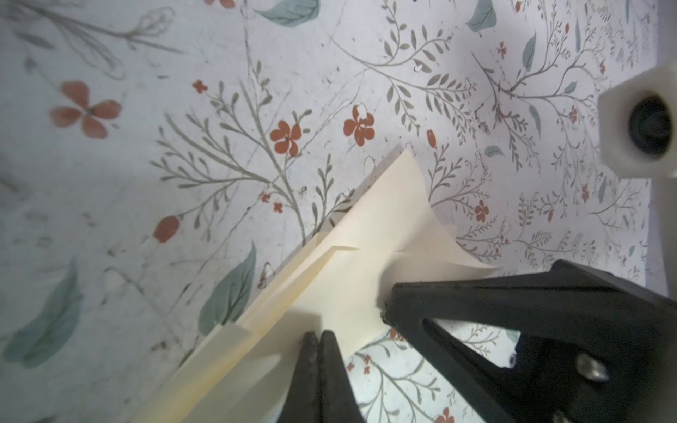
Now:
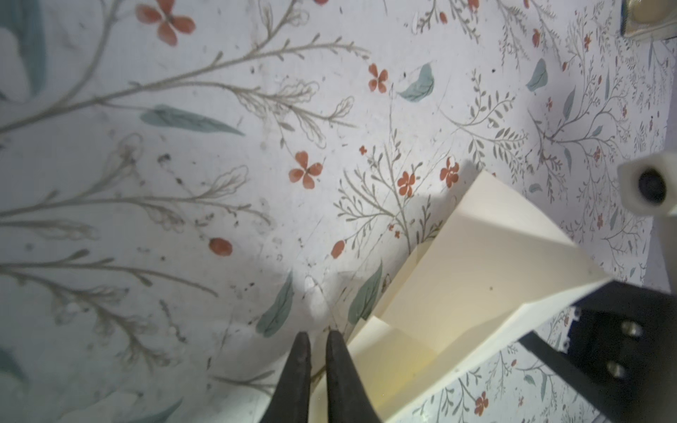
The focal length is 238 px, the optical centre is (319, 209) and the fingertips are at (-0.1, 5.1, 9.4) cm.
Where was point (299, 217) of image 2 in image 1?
[80, 181]
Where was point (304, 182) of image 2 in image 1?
[86, 127]
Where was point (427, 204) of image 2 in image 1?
[326, 167]
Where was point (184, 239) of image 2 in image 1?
out of view
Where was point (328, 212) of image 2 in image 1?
[140, 174]
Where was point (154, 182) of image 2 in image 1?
out of view
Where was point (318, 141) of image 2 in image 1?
[109, 69]
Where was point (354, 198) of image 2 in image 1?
[191, 155]
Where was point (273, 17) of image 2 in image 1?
out of view
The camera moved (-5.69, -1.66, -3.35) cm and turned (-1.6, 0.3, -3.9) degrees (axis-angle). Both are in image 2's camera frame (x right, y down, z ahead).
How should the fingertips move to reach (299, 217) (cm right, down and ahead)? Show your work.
Same point in image 1: (80, 181)
Lens distortion: small
With the camera's turn undone = (80, 181) rotated by (1.6, -0.3, 3.9) degrees = (79, 158)
Parallax in x = 79 - 299 = -220 px
Pixels from centre = 79 - 319 = -240 px
Depth = (focal length * move right - pixels from centre * move ahead) / parallax = (238 * (-5.69) - (-240) * (-3.35)) / (-220) = (-1354.22 - 804) / (-220) = -2158.22 / (-220) = 9.8 cm
Right of the camera = (x - centre x) * depth / focal length = (299 - 319) * 9.8 / 238 = -0.8 cm
Down from the camera = (y - centre y) * depth / focal length = (217 - 209) * 9.8 / 238 = 0.3 cm
Offset = (right, down, depth) - fingertips = (-0.8, 0.3, 9.8) - (-0.1, 5.1, 9.4) = (-0.7, -4.8, 0.4) cm
Would closing now pinch that exact spot? no
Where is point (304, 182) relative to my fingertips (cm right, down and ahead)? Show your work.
Same point in image 1: (86, 127)
Lens distortion: small
With the camera's turn undone = (86, 127) rotated by (1.6, -0.3, 3.9) degrees = (87, 103)
Parallax in x = 87 - 304 = -217 px
Pixels from centre = 87 - 319 = -232 px
Depth = (focal length * move right - pixels from centre * move ahead) / parallax = (238 * (-5.69) - (-232) * (-3.35)) / (-217) = (-1354.22 - 777.2) / (-217) = -2131.42 / (-217) = 9.8 cm
Right of the camera = (x - centre x) * depth / focal length = (304 - 319) * 9.8 / 238 = -0.6 cm
Down from the camera = (y - centre y) * depth / focal length = (182 - 209) * 9.8 / 238 = -1.1 cm
Offset = (right, down, depth) - fingertips = (-0.6, -1.1, 9.8) - (-0.1, 5.1, 9.4) = (-0.5, -6.2, 0.4) cm
Would closing now pinch that exact spot? no
